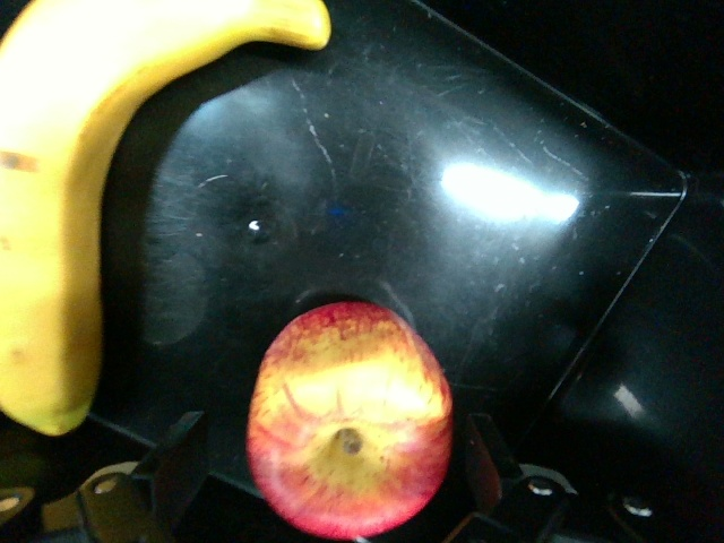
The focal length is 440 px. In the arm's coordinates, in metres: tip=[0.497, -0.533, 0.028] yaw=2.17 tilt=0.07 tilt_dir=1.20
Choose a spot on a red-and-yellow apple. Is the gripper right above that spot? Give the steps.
Red-and-yellow apple: pixel (347, 425)
Spot straight below the gripper: (338, 442)
Gap right in the image ≈ 0.004 m
Gap up in the image ≈ 0.025 m
Image right, in the arm's axes = (cos(yaw), sin(yaw)) = (cos(2.17), sin(2.17)) = (-0.564, 0.826)
Image up, in the arm's axes = (-sin(yaw), cos(yaw)) = (-0.826, -0.564)
Move = gap right · image right + gap up · image up = 0.004 · (-0.564, 0.826) + 0.025 · (-0.826, -0.564) = (-0.023, -0.011) m
New position = tip + move = (0.497, -0.533) + (-0.023, -0.011) = (0.474, -0.544) m
Length of the move = √((-0.023)² + (-0.011)²) = 0.025 m
Lined up (within 0.02 m)? 0.025 ≥ 0.02, so no
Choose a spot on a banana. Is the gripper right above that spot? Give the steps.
Banana: pixel (57, 226)
Spot straight below the gripper: (338, 442)
Gap right in the image ≈ -0.089 m
Gap up in the image ≈ 0.083 m
Image right, in the arm's axes = (cos(yaw), sin(yaw)) = (cos(2.17), sin(2.17)) = (-0.564, 0.826)
Image up, in the arm's axes = (-sin(yaw), cos(yaw)) = (-0.826, -0.564)
Move = gap right · image right + gap up · image up = -0.089 · (-0.564, 0.826) + 0.083 · (-0.826, -0.564) = (-0.018, -0.120) m
New position = tip + move = (0.497, -0.533) + (-0.018, -0.120) = (0.479, -0.653) m
Length of the move = √((-0.018)² + (-0.120)²) = 0.121 m
Lined up (within 0.02 m)? 0.121 ≥ 0.02, so no
